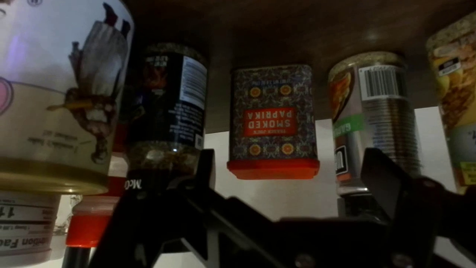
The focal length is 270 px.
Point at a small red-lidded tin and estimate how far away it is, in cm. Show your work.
Position in the image: (273, 149)
Endpoints: (230, 122), (314, 121)
Apparent size = √((314 − 230)² + (122 − 121)²) = 84 px
True size ≈ 6.0 cm
Distance from the camera = focal length × true size / apparent size = 270 × 6.0 / 84 = 19.3 cm
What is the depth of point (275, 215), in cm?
38.8
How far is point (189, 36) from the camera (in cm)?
17.9
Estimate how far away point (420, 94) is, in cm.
26.0
